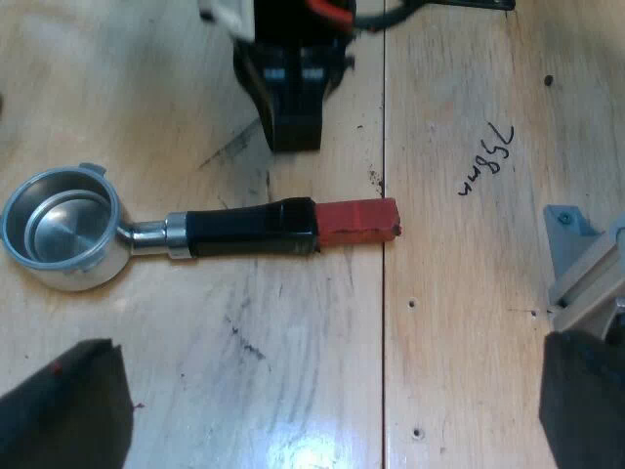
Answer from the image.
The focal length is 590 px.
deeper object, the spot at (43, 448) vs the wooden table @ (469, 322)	the wooden table @ (469, 322)
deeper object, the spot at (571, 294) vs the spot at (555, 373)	the spot at (571, 294)
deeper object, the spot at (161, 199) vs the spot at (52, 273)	the spot at (161, 199)
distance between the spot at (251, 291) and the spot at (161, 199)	82 mm
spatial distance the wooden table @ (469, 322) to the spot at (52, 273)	219 mm
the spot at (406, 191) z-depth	368 mm
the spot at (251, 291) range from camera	330 mm
